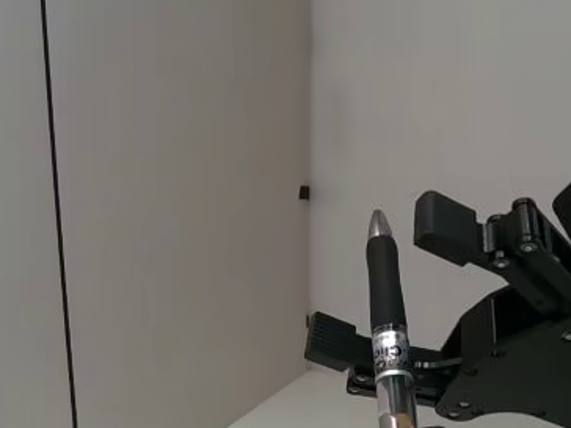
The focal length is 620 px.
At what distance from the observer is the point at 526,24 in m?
0.727

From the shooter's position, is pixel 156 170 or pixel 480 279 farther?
pixel 480 279

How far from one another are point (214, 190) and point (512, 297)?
1.637 ft

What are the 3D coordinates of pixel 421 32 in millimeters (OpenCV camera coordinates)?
(173, -232, 782)

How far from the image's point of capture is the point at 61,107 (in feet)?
1.679

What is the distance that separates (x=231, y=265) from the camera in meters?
0.723

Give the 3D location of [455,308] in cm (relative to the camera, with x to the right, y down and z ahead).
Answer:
(22.8, 12.6, 80.4)

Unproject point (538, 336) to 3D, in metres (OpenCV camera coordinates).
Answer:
(0.087, 0.042, 0.202)

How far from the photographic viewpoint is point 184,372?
0.660 meters

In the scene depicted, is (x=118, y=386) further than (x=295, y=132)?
No

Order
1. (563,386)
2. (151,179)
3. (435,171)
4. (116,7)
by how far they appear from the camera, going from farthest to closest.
(435,171)
(151,179)
(116,7)
(563,386)

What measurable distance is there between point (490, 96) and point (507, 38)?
7.2 cm

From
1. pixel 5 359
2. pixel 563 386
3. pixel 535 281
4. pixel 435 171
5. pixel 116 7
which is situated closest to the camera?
pixel 535 281

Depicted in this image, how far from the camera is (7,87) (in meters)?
0.471

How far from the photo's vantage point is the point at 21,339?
48.8cm

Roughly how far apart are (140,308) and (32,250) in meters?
0.133

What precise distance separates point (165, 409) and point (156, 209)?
0.666 feet

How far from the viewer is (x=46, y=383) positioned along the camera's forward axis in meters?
0.509

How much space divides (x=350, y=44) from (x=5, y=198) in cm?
49.9

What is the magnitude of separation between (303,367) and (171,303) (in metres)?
0.332

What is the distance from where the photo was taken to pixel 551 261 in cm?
17.7

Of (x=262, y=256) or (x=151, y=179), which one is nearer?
(x=151, y=179)

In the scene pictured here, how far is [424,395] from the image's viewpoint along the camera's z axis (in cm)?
25.0
